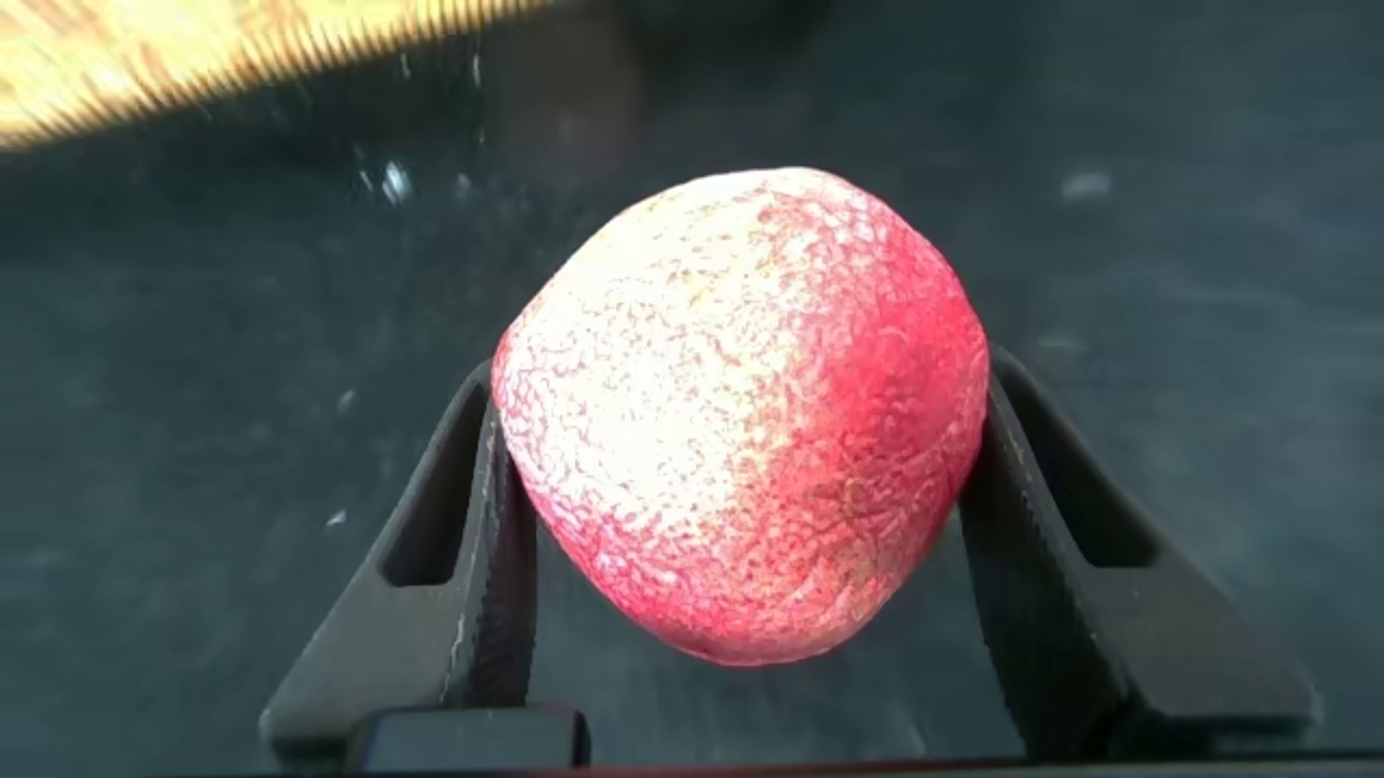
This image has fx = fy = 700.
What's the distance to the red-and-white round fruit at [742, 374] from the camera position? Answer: 3.2 in
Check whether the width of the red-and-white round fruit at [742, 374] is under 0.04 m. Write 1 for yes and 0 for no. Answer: 0
